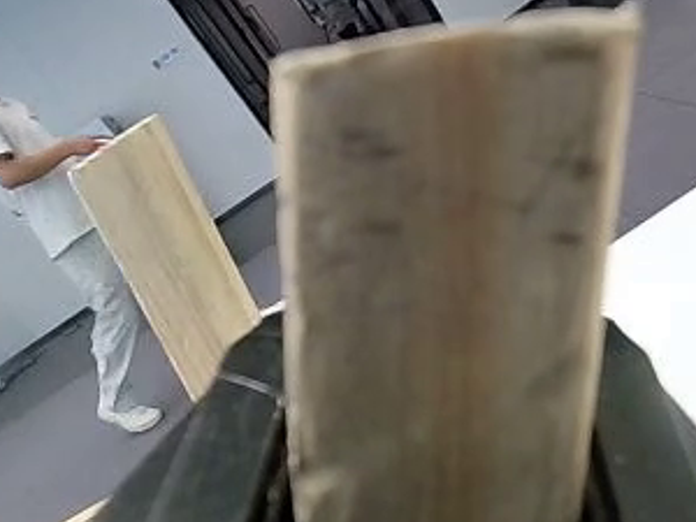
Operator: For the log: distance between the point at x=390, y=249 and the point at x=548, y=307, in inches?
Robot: 0.5 in
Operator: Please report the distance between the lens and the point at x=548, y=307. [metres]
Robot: 0.052 m
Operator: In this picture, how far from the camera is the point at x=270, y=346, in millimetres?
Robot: 69 mm
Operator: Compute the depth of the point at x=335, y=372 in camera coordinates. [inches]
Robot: 2.1 in
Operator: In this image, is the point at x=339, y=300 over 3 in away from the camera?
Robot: No
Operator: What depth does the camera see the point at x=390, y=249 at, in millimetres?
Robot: 52 mm
